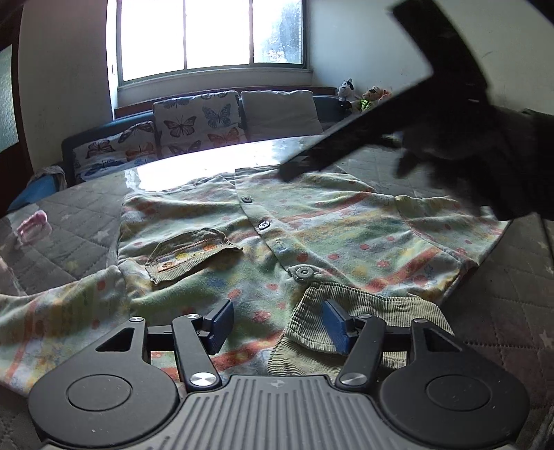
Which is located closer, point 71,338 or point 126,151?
point 71,338

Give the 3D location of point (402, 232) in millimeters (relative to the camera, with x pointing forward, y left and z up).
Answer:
(249, -129, 11)

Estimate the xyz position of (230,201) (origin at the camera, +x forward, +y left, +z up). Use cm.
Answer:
(32.4, 6.3, 5.3)

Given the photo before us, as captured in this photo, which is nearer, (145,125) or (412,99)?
(412,99)

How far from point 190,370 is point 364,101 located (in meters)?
2.339

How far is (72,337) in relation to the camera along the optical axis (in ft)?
0.466

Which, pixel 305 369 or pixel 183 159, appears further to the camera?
pixel 183 159

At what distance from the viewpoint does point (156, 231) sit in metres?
0.268

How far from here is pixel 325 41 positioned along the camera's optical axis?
210.3cm

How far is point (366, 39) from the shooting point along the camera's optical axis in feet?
5.491

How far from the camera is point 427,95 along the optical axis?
11.6 cm

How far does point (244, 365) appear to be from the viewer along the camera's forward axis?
0.447 feet

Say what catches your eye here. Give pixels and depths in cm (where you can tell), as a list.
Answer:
- shirt [294,235]
- desk [86,214]: 31.1 cm
- corduroy collar [363,311]

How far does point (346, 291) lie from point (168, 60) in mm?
2802

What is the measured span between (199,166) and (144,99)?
220.0 cm

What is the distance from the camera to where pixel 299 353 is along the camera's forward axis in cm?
13.9

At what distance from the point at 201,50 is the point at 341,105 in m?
1.549

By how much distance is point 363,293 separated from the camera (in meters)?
0.178
